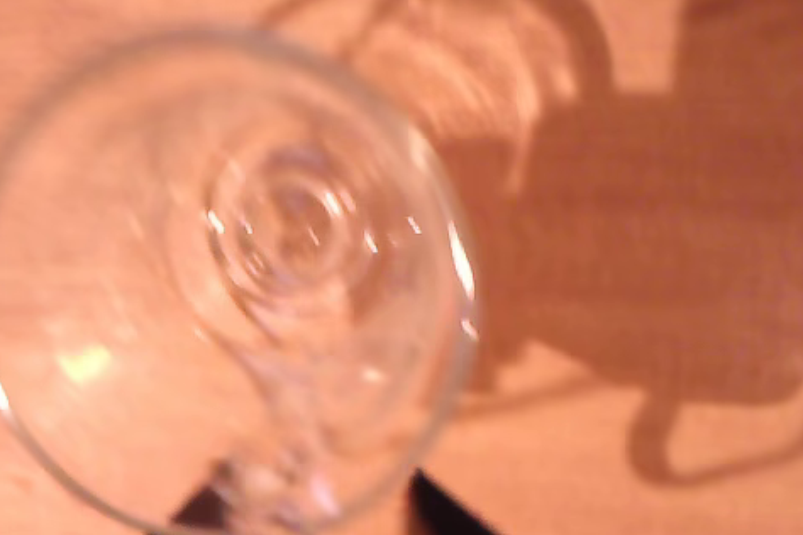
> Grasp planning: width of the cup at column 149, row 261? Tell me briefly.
5.6 inches or so.
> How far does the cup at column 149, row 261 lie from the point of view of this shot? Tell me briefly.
I'd say 8.2 inches.
